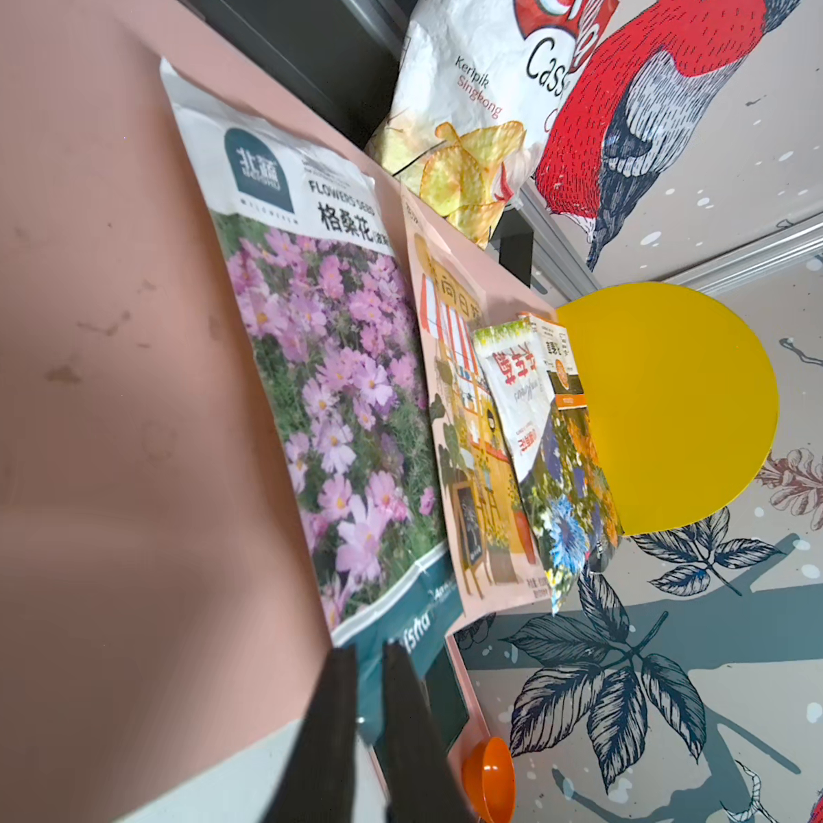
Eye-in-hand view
pre-approach end effector alignment for the seed bag @ (x=315, y=272) ... left by 2 cm, up by 6 cm
the seed bag @ (x=315, y=272) depth value ... 15 cm
